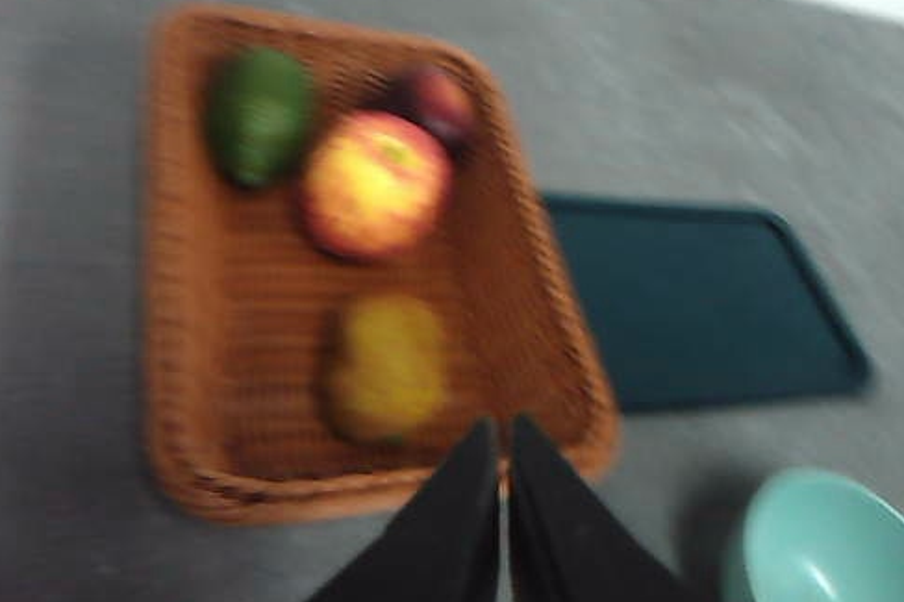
If the picture were flipped upside down, would the green fruit at (260, 113) be below the yellow-brown fruit?
yes
For a loop over y counting up from 0 in top-left-origin pixel coordinates, which is reached first, the green fruit at (260, 113) or the yellow-brown fruit?
the green fruit
